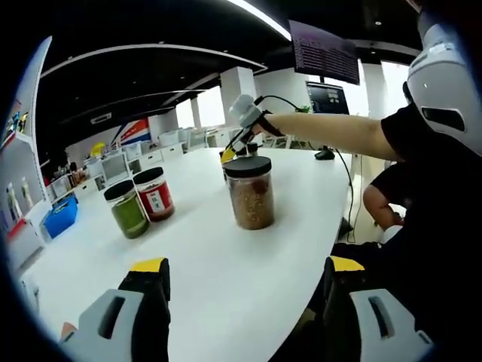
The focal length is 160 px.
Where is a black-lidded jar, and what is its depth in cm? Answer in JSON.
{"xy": [248, 173], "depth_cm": 25.5}
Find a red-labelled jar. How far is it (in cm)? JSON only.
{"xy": [151, 185], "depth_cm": 32.5}
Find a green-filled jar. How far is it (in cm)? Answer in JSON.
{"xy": [121, 196], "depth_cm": 26.2}
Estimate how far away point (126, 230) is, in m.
0.283
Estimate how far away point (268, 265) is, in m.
0.214
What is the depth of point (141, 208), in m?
0.316
